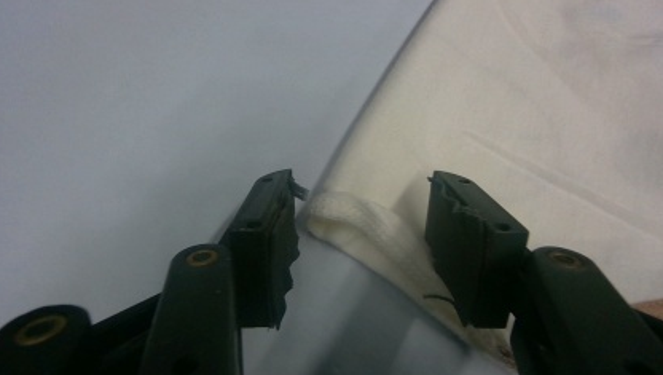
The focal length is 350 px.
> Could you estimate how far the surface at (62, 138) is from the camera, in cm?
11.6 cm
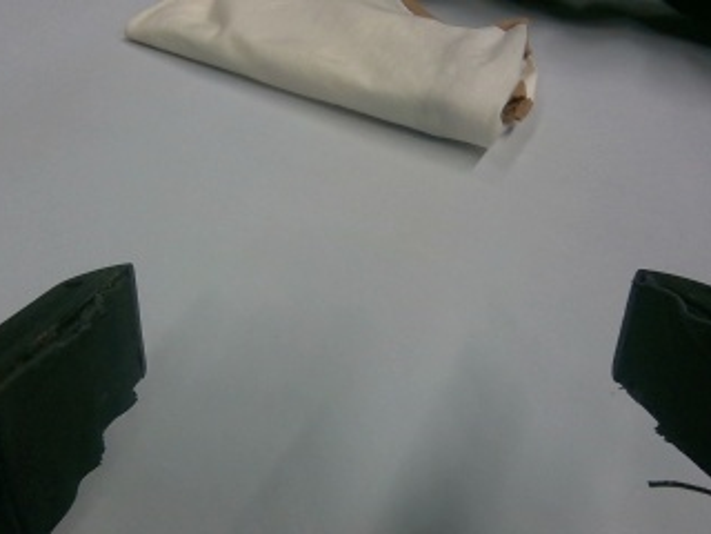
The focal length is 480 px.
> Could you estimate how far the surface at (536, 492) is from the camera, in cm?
13.1 cm
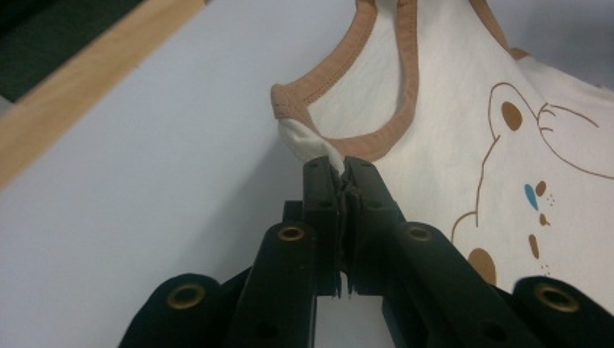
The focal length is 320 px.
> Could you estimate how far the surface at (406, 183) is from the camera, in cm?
15.6 cm
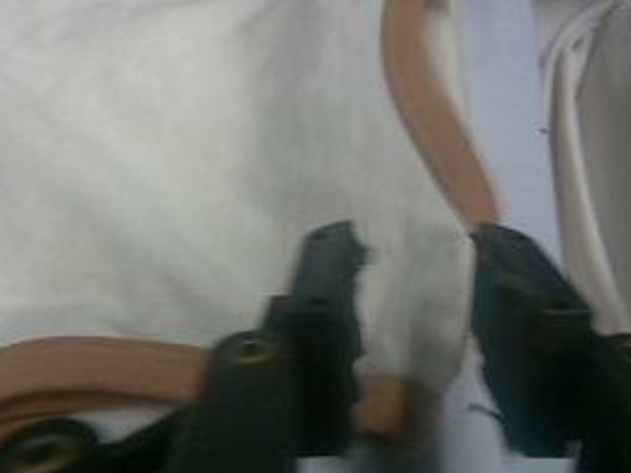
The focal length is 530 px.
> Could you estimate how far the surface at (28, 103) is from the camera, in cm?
16.3 cm
